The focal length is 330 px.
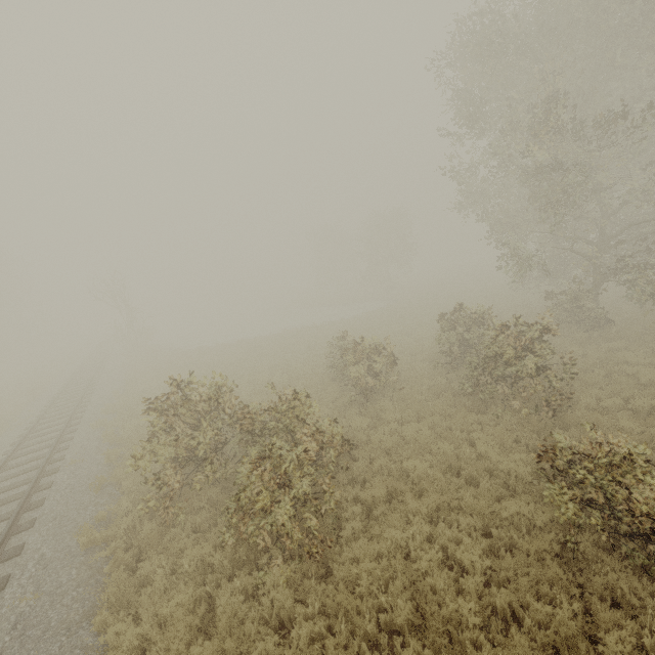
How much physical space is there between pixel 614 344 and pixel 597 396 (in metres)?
4.94

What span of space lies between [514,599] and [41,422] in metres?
21.0

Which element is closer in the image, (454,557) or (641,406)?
(454,557)

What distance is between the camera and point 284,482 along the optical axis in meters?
6.63

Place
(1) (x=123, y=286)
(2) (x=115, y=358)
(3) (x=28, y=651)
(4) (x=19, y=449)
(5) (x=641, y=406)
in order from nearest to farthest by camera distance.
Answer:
1. (3) (x=28, y=651)
2. (5) (x=641, y=406)
3. (4) (x=19, y=449)
4. (2) (x=115, y=358)
5. (1) (x=123, y=286)

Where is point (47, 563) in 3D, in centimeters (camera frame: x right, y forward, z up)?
(-622, 728, -524)

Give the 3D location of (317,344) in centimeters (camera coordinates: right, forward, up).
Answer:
(-70, 2355, -121)

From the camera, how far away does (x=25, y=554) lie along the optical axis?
7.48 meters

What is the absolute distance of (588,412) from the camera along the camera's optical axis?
955 cm

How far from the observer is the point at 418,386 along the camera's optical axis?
13.5 meters

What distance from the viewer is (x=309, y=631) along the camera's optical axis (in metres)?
5.23

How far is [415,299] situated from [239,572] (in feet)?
106

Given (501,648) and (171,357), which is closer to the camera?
(501,648)

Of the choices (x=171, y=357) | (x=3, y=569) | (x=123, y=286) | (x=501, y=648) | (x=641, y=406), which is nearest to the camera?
(x=501, y=648)

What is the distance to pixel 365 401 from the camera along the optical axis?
41.0 ft

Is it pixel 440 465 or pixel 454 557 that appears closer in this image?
pixel 454 557

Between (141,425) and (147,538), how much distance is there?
7941 millimetres

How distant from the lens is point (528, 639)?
4.57 meters

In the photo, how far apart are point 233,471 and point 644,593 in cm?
733

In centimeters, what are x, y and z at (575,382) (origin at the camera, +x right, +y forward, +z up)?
(864, 1141, -191)

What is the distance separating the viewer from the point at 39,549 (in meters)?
7.63
